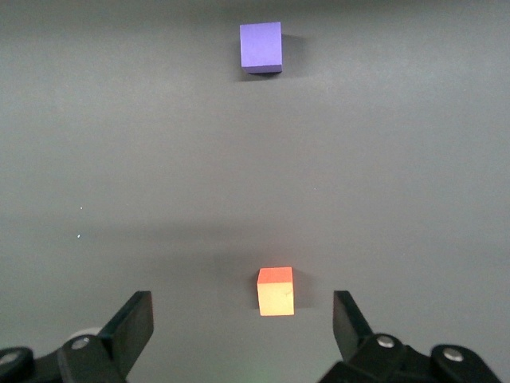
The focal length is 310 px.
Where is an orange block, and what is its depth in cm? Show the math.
Pixel: (276, 291)
Opposite edges: (274, 268), (276, 315)
Span in pixels = √((276 - 274)² + (315 - 268)²) = 47 px
True span ≈ 8.4 cm
Distance from the camera = focal length × true span / span in pixels = 310 × 8.4 / 47 = 55.4 cm
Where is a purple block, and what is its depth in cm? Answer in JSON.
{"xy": [262, 47], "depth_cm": 46.1}
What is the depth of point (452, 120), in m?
0.506
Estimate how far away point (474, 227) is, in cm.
53.7
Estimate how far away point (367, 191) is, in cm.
54.3
